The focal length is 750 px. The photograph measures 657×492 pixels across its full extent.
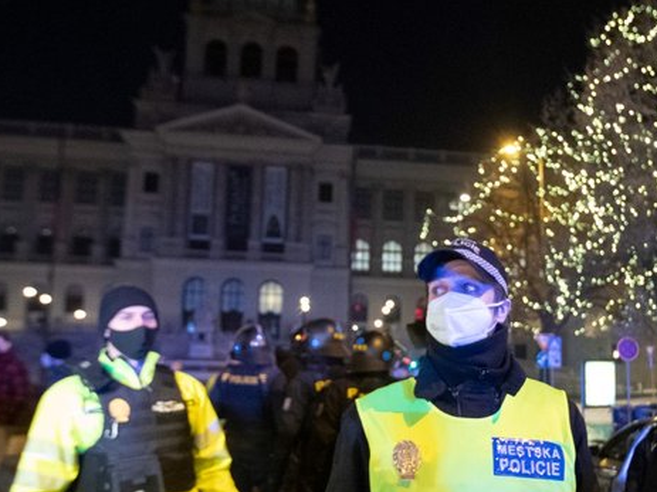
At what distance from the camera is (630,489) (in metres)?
5.45

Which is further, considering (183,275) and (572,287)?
(183,275)

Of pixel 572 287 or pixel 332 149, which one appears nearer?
pixel 572 287

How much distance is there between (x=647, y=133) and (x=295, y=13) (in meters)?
53.3

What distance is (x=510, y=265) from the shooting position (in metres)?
24.8

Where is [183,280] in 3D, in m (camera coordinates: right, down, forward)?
(-10.46, 2.72, 59.30)

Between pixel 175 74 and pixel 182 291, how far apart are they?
18.4 metres

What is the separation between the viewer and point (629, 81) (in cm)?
1636

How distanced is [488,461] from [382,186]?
214ft

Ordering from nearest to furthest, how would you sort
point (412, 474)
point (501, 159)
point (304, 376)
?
1. point (412, 474)
2. point (304, 376)
3. point (501, 159)

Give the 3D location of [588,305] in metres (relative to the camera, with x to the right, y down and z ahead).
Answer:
(7.93, 1.78, 22.06)

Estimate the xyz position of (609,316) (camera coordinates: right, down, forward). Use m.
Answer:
(9.42, 2.34, 24.07)

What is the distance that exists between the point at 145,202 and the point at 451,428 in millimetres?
61756

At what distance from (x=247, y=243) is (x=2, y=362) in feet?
167

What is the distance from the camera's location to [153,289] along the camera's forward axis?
195ft

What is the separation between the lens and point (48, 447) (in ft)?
10.2

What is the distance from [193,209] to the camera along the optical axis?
2395 inches

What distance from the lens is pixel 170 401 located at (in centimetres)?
338

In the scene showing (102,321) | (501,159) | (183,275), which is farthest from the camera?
(183,275)

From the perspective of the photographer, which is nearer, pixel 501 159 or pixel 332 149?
pixel 501 159

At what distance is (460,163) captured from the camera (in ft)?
216

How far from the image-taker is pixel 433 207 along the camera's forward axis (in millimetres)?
65459

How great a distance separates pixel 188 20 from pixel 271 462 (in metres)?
61.7
